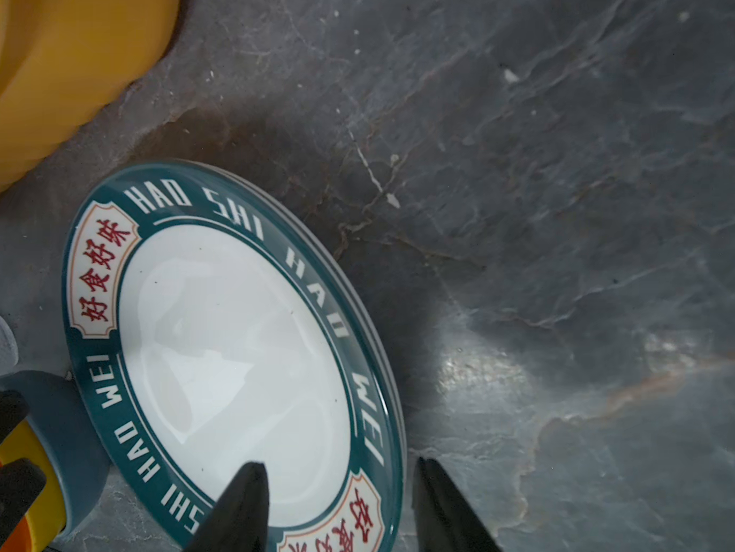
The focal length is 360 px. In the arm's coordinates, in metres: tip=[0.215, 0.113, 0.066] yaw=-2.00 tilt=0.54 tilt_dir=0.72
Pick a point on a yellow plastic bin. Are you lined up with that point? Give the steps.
Yellow plastic bin: at (69, 16)
Spot straight below the gripper: (376, 413)
Gap right in the picture ≈ -0.088 m
Gap up in the picture ≈ 0.115 m
Picture right, in the arm's axes = (cos(yaw), sin(yaw)) = (cos(-2.00), sin(-2.00)) = (-0.416, -0.909)
Picture up, in the arm's axes = (-sin(yaw), cos(yaw)) = (0.909, -0.416)
Move = gap right · picture right + gap up · picture up = -0.088 · (-0.416, -0.909) + 0.115 · (0.909, -0.416) = (0.141, 0.032) m
Target = tip + move = (0.215, 0.113) + (0.141, 0.032) = (0.356, 0.145) m
Length of the move = √(0.141² + 0.032²) = 0.145 m
Lined up (within 0.02 m)? 0.145 ≥ 0.02, so no
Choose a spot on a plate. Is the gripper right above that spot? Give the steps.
Plate: at (230, 362)
Spot straight below the gripper: (376, 413)
Gap right in the picture ≈ -0.082 m
Gap up in the picture ≈ -0.010 m, ignoring height (the point only appears above the landing spot because of the viewpoint)
Picture right, in the arm's axes = (cos(yaw), sin(yaw)) = (cos(-2.00), sin(-2.00)) = (-0.416, -0.909)
Picture up, in the arm's axes = (-sin(yaw), cos(yaw)) = (0.909, -0.416)
Move = gap right · picture right + gap up · picture up = -0.082 · (-0.416, -0.909) + (-0.010) · (0.909, -0.416) = (0.025, 0.079) m
Target = tip + move = (0.215, 0.113) + (0.025, 0.079) = (0.240, 0.192) m
Length of the move = √(0.025² + 0.079²) = 0.083 m
Lined up (within 0.02 m)? 0.083 ≥ 0.02, so no
